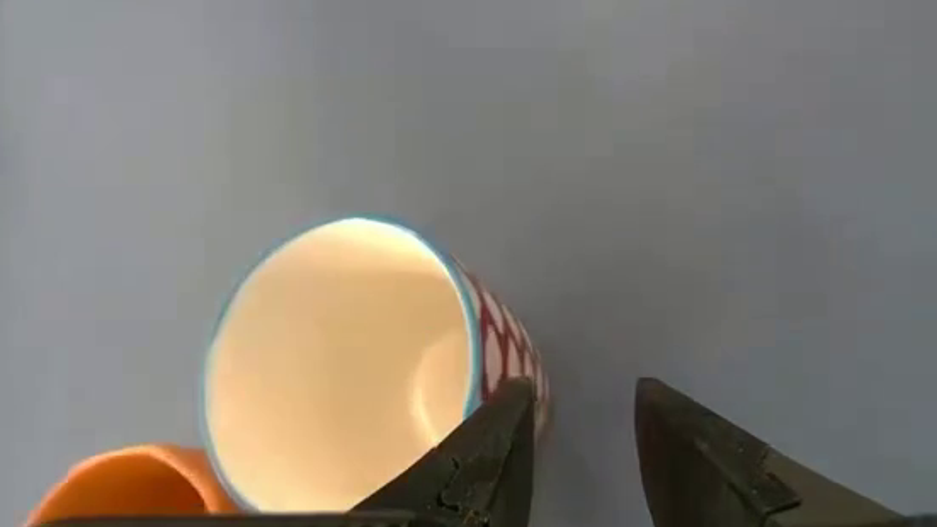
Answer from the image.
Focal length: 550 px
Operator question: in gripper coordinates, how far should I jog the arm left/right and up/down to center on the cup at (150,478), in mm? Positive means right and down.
-140, 63
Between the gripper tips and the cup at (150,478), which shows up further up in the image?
the gripper tips
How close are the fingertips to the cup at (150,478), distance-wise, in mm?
163
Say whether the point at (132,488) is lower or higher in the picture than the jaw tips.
lower
